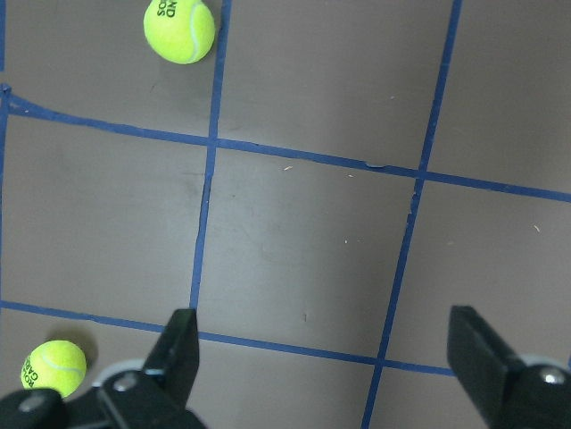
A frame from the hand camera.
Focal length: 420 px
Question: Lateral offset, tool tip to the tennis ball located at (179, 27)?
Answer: 12.3 centimeters to the left

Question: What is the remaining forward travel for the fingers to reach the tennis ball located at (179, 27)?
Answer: 26.4 centimeters

